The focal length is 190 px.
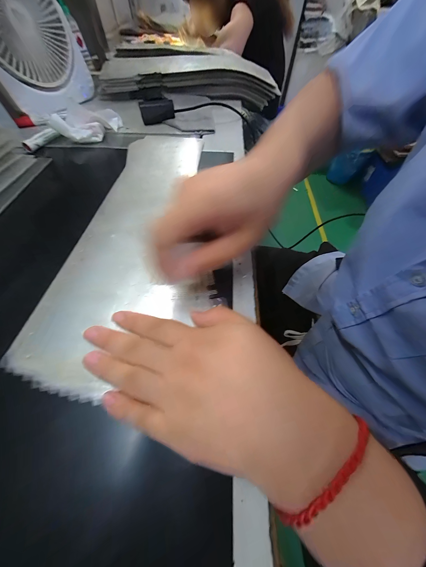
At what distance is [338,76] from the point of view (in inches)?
8.46

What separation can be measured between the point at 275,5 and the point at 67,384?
4.757 feet

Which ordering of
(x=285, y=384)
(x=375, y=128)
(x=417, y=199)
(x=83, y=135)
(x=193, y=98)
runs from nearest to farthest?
(x=285, y=384) → (x=417, y=199) → (x=375, y=128) → (x=83, y=135) → (x=193, y=98)

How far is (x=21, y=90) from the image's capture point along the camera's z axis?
1.228 feet

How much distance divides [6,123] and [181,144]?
34.5 centimetres

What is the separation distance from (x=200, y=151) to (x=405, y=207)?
318 millimetres

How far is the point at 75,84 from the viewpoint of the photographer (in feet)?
1.438

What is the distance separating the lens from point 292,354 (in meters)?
0.357

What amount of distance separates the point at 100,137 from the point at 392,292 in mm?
514

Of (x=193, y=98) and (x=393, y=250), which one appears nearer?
(x=393, y=250)

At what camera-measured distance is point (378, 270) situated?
19.5cm

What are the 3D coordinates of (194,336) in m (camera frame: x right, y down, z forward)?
(-0.014, 0.040, 0.143)

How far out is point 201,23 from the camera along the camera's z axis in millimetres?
855

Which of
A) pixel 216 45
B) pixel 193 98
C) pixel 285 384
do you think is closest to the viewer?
pixel 285 384

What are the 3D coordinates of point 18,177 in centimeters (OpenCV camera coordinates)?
(-29.4, -16.0, 28.5)

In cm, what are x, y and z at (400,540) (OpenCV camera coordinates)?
(7.8, 10.7, 7.9)

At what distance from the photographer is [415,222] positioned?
0.164 m

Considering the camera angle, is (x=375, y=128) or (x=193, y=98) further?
(x=193, y=98)

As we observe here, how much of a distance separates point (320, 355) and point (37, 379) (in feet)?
1.183

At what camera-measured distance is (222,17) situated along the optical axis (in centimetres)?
81.4

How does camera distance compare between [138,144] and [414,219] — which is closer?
[414,219]

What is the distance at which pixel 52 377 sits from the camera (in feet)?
0.493

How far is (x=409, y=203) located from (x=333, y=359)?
233 millimetres
